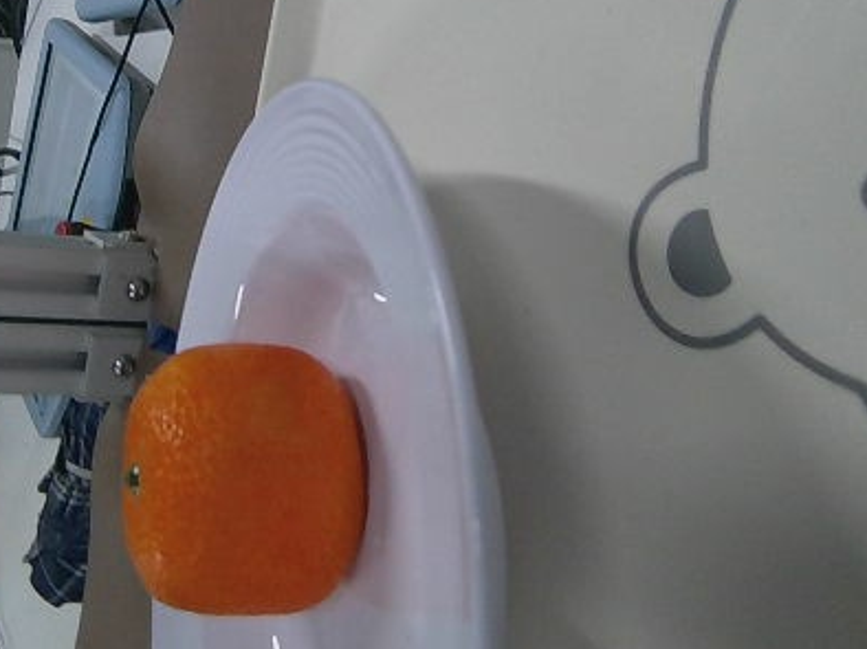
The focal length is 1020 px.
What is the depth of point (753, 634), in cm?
17.5
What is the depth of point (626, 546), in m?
0.201
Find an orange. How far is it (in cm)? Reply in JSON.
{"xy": [245, 496], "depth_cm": 20.9}
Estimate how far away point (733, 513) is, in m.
0.181
